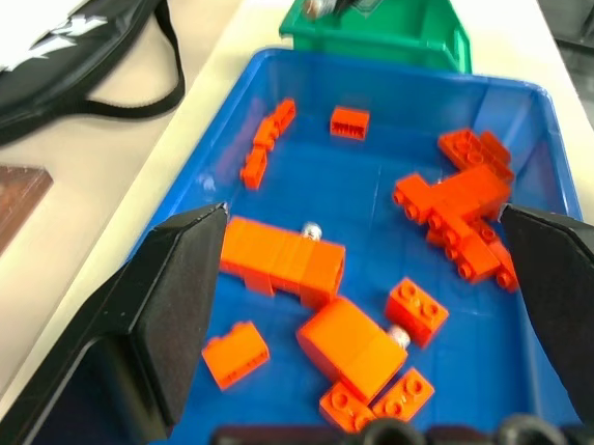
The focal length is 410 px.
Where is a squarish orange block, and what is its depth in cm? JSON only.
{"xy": [411, 309], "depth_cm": 21.2}
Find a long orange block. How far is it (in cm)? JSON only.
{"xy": [231, 356], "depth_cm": 20.5}
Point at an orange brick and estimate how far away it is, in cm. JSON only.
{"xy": [342, 409], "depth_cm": 18.6}
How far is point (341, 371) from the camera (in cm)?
19.0
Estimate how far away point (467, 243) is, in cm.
25.3
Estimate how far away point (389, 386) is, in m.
0.208
